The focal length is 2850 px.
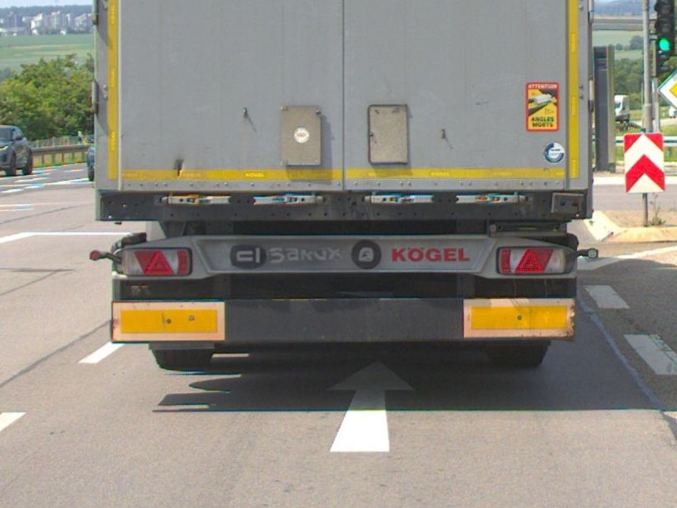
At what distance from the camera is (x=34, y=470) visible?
1251cm

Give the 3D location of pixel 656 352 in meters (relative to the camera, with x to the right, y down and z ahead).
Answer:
(2.10, 0.65, 18.77)

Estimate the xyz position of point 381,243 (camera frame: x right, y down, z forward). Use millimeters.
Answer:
(263, -64, 17476)

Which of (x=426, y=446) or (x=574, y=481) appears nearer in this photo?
(x=574, y=481)

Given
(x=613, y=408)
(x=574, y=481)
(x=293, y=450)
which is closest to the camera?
(x=574, y=481)

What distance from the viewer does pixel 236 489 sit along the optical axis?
11784 mm

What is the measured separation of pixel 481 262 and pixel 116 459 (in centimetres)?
243

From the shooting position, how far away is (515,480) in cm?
1216

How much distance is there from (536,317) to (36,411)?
2.73m

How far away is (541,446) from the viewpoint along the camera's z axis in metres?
13.7

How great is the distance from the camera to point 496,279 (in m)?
14.3

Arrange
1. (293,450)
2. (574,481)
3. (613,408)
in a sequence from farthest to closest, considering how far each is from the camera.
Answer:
(613,408), (293,450), (574,481)

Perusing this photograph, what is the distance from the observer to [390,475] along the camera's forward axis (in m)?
12.3

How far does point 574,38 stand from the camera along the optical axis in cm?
1412

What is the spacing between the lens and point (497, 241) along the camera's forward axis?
14390mm

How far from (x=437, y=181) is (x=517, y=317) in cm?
81

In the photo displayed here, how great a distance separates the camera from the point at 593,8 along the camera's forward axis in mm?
13764

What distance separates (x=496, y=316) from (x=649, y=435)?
971 millimetres

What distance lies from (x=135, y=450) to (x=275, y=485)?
1.64 meters

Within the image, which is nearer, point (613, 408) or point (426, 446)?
point (426, 446)

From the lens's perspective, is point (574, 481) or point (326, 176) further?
point (326, 176)

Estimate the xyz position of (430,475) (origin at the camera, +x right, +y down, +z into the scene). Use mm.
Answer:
(396, 949, 12371)

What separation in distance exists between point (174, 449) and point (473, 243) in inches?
147
